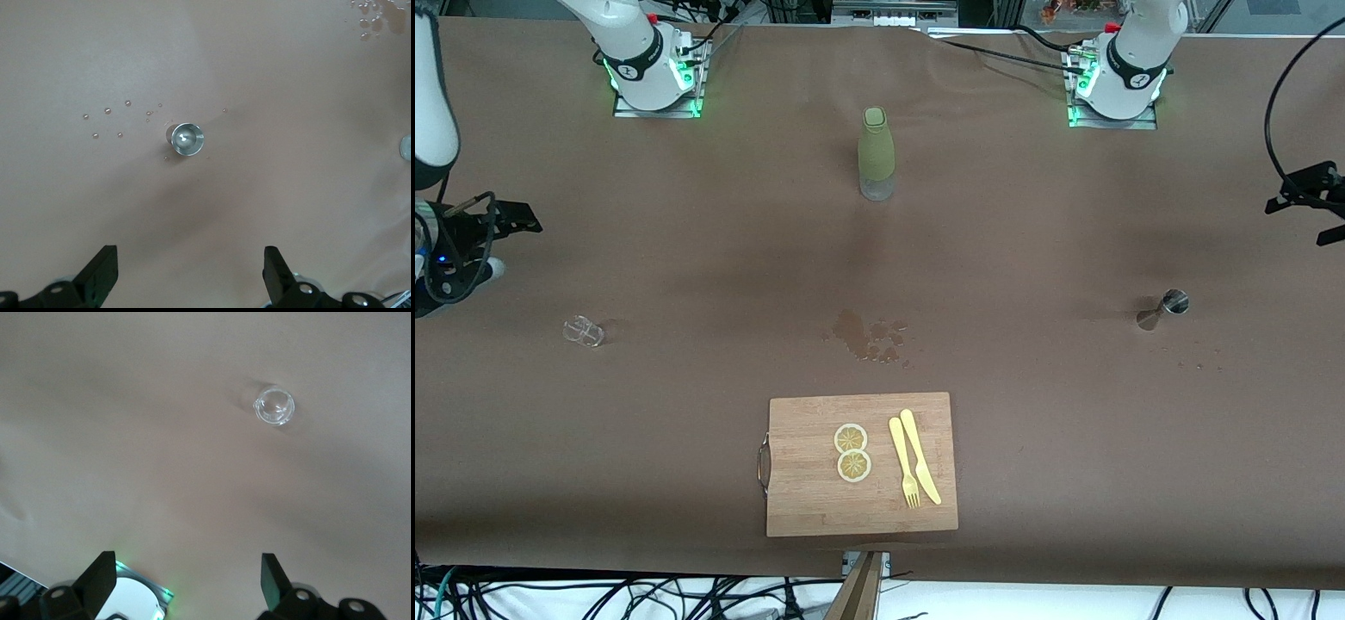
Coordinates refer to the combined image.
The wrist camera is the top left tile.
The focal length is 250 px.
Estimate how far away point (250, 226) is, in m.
0.543
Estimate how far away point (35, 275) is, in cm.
43.4
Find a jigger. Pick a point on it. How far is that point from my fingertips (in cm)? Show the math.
Where the fingertips would meet: pixel (192, 250), depth ≈ 16.4 cm
Jigger: pixel (187, 138), depth ≈ 37.2 cm
Ahead = object depth − fingertip depth = 37.2 − 16.4 = 20.8 cm
Right of the fingertips ≈ -2.0 cm
Down from the fingertips ≈ -8.9 cm
Straight-line distance = √(ahead² + right² + down²) = √(20.8² + (-2.0)² + (-8.9)²) = 22.7 cm
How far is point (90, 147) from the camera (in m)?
0.433
